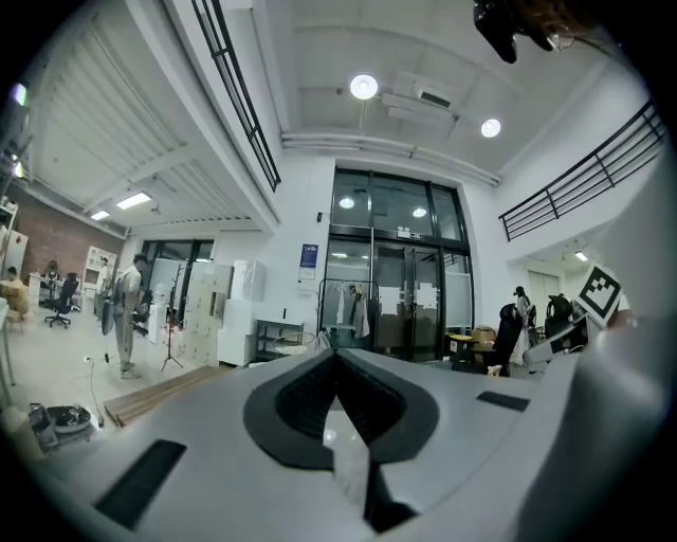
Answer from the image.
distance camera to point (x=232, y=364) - 2.04 meters
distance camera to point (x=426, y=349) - 2.76 meters
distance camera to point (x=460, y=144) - 2.97 meters
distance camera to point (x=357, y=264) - 3.09 meters
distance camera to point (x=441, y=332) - 2.76 meters
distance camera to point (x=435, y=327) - 2.84 meters
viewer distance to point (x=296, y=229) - 2.90 meters
